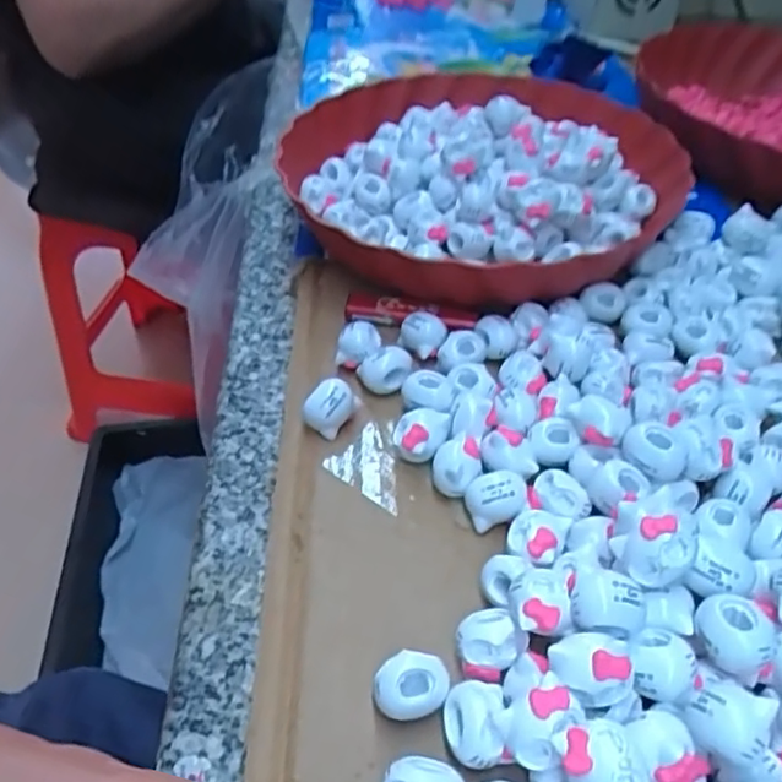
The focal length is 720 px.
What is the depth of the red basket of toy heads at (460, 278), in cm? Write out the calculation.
Edge pixels: (276, 169), (693, 169)
True size ≈ 25.9 cm
Size in the image = 693 − 276 = 417 px
Depth = focal length × true size / size in the image = 720 × 25.9 / 417 = 44.7 cm
